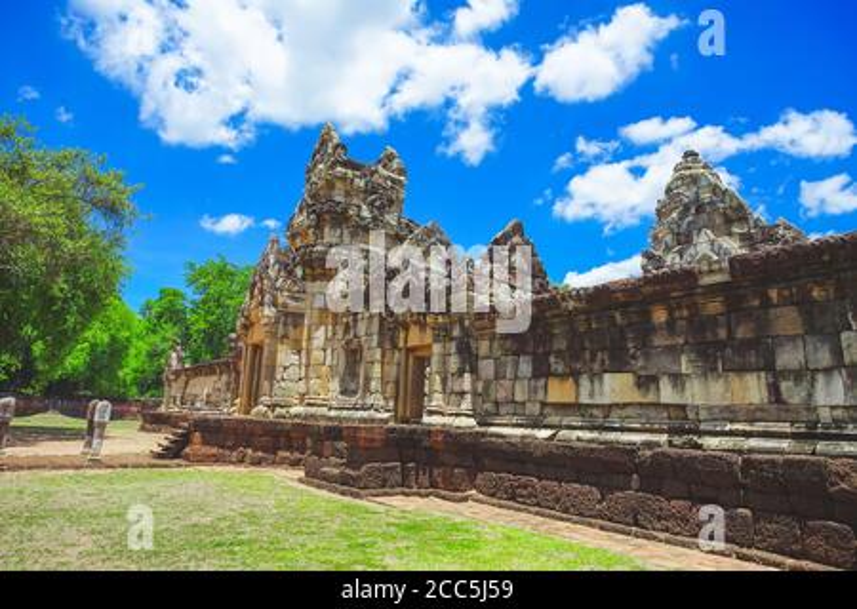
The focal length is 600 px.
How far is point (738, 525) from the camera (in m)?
5.398
